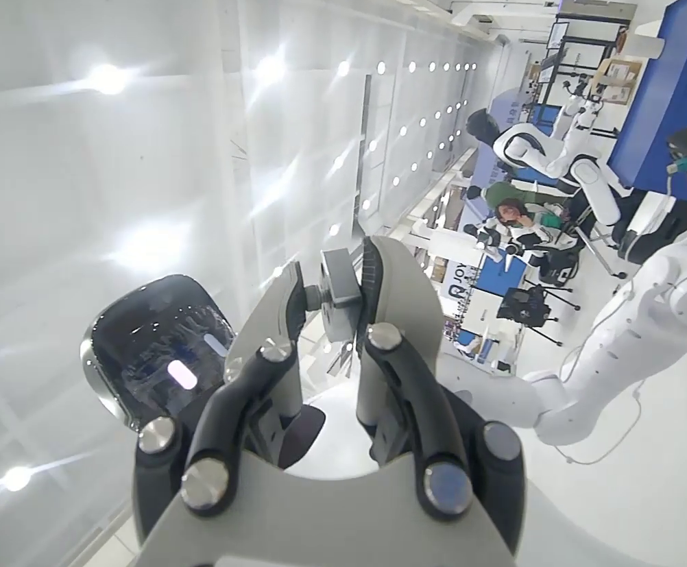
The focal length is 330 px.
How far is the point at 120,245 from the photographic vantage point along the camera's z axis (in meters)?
3.26

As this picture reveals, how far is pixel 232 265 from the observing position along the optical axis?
4.50 metres

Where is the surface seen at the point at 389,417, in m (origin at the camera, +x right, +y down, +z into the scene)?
(0.012, 0.034, 0.086)

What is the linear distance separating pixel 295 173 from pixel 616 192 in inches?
154.98

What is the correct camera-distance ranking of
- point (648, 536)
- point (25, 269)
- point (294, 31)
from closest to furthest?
point (648, 536), point (25, 269), point (294, 31)

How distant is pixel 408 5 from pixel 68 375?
788.6 centimetres

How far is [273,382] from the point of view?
0.08 m

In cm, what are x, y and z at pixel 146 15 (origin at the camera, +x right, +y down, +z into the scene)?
(-189.8, -260.6, 276.4)

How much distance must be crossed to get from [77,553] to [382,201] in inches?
292.79

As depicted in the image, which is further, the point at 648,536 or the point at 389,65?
the point at 389,65

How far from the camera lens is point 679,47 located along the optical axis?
3.302ft

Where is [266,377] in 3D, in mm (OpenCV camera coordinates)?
(-18, 23, 82)

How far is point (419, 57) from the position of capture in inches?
252.36

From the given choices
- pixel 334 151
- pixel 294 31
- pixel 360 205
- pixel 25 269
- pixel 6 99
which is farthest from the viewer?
pixel 360 205

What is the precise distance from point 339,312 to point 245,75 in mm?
4656

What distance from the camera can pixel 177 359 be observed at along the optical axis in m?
0.37

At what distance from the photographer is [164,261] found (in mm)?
3718

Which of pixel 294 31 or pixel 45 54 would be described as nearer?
pixel 45 54

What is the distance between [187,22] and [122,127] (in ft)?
4.38

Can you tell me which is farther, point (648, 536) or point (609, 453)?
point (609, 453)

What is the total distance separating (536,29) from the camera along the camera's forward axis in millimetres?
6043

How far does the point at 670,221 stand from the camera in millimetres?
1644

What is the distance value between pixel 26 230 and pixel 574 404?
12.576 ft
